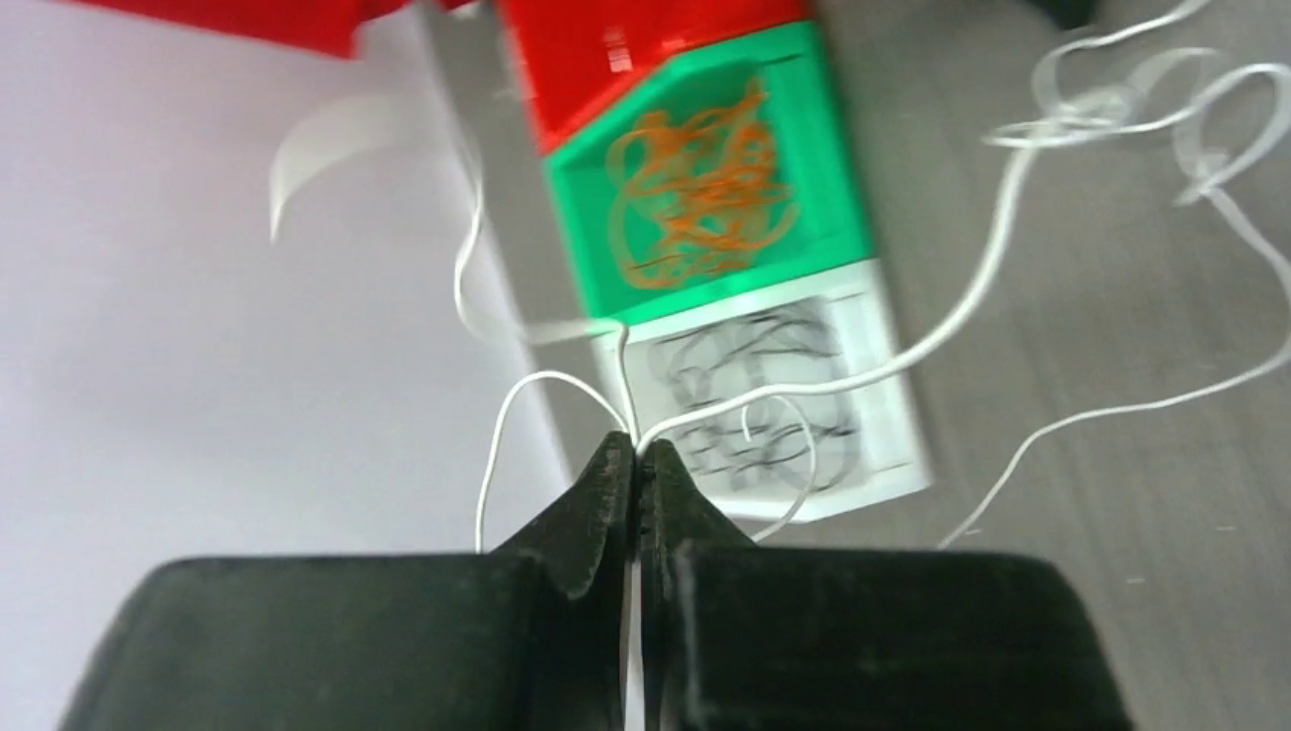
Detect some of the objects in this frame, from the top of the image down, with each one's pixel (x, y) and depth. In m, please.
- green tray: [830, 230]; 0.326 m
- white tray: [835, 323]; 0.333 m

